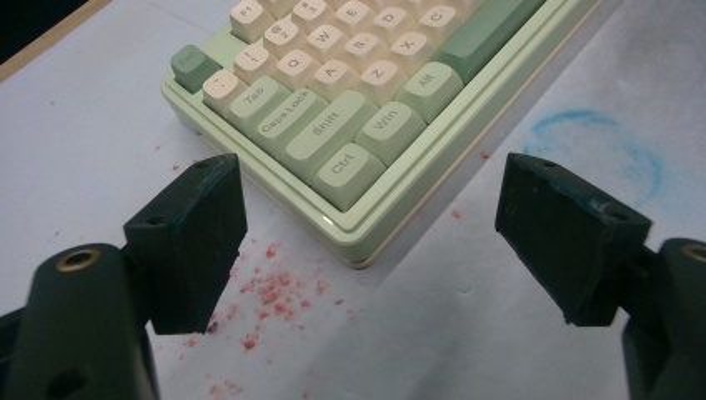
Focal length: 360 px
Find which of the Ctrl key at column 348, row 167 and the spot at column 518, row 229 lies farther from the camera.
The Ctrl key at column 348, row 167.

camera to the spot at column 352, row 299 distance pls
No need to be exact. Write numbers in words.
Thirteen centimetres.

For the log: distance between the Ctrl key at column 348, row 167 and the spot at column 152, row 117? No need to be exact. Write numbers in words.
Sixteen centimetres.

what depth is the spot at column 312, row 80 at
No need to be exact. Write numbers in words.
Fifteen centimetres.

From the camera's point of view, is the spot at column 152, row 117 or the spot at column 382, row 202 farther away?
The spot at column 152, row 117.

